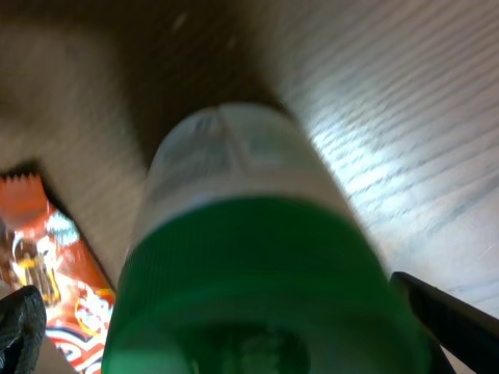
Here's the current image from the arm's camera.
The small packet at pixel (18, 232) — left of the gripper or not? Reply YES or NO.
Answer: YES
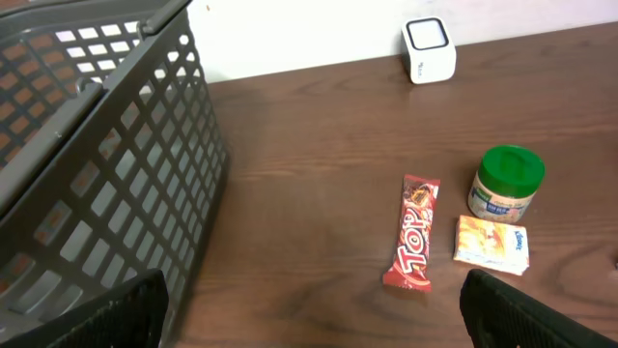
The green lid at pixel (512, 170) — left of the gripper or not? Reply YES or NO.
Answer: NO
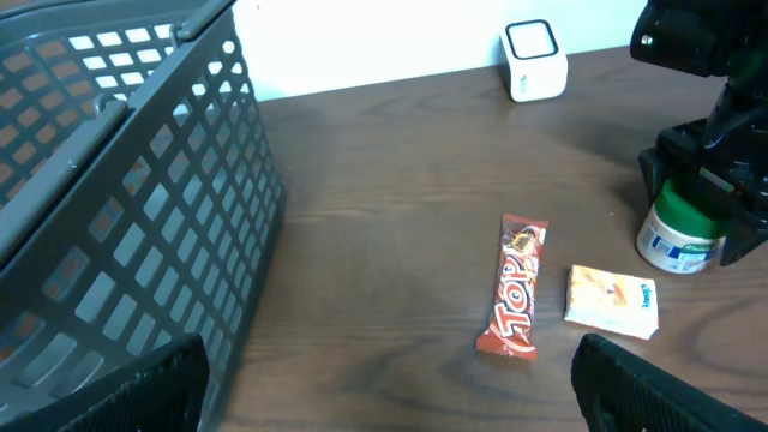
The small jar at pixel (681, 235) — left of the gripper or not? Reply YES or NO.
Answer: NO
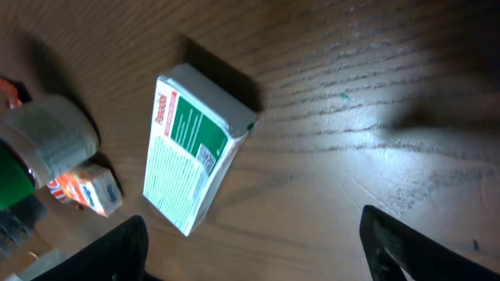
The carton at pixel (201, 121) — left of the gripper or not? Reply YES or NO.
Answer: YES
